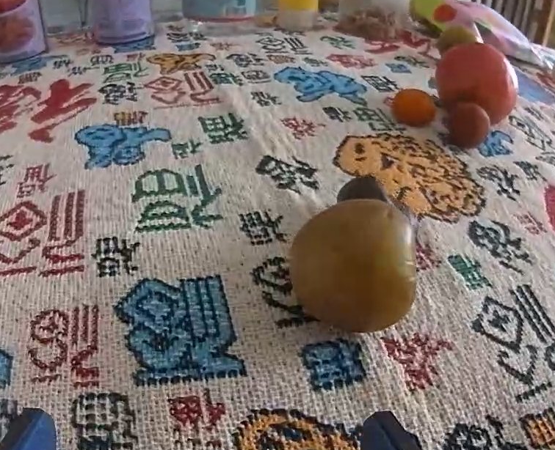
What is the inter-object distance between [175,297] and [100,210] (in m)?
0.071

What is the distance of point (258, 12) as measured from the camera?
17.85 inches

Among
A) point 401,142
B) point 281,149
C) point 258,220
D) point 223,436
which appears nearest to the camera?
point 223,436

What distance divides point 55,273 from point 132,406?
0.251 feet

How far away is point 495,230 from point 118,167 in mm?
214

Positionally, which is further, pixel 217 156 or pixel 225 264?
pixel 217 156

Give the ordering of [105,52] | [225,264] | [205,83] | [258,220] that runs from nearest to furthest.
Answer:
[225,264], [258,220], [205,83], [105,52]

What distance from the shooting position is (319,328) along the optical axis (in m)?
0.169

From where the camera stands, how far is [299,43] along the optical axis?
44.4 centimetres

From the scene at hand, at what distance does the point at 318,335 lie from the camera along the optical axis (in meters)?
0.167

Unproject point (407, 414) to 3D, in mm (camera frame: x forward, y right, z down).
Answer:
(142, 47, 63)

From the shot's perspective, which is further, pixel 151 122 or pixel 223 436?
pixel 151 122

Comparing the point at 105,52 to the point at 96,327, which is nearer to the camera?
the point at 96,327

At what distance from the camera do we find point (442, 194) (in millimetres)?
249

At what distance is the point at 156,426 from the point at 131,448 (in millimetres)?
11

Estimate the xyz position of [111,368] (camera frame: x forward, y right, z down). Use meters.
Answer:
(0.146, -0.058, 0.050)

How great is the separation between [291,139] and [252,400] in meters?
0.177

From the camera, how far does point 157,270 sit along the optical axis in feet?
0.606

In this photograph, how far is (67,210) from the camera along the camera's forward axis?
0.211m

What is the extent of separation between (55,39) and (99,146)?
0.957 ft

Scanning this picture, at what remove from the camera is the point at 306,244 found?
154mm

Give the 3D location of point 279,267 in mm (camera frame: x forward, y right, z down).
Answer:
(192, 1, 18)

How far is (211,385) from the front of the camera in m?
0.146
